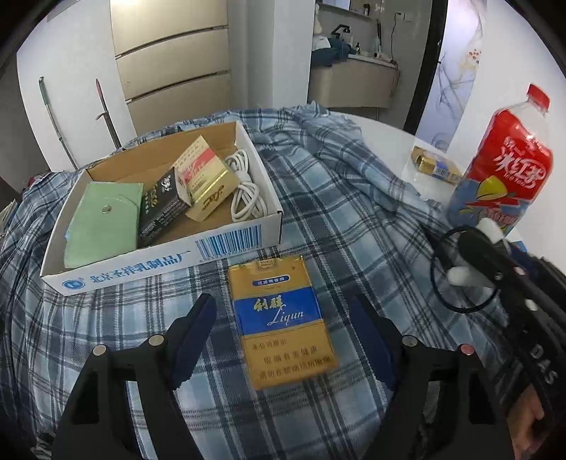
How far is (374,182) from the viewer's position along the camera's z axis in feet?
0.632

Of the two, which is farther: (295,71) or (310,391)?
(295,71)

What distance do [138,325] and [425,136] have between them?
2092 mm

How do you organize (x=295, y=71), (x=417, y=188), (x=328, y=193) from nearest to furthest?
(x=328, y=193)
(x=417, y=188)
(x=295, y=71)

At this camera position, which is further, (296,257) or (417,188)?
(417,188)

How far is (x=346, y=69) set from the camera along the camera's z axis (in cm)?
102.1

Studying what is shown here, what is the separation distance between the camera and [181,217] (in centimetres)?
19.5

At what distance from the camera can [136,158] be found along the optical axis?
0.763 feet

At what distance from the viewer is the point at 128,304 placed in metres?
0.144

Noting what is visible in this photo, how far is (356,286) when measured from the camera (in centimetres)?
16.4

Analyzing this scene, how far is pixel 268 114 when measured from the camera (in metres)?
0.295

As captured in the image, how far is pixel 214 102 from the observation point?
2.886 feet

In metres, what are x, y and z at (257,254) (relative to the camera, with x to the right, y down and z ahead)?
(-0.021, 0.013, 0.180)

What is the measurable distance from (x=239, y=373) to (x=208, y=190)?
0.147 m

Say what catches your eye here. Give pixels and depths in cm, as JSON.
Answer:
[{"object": "yellow-and-blue cigarette pack", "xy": [283, 318], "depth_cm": 12.9}, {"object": "cardboard box", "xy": [159, 255], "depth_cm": 14.0}]

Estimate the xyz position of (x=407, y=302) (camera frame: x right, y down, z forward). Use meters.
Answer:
(0.103, 0.053, 0.153)

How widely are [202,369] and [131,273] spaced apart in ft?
0.310

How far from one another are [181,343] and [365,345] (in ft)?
0.257
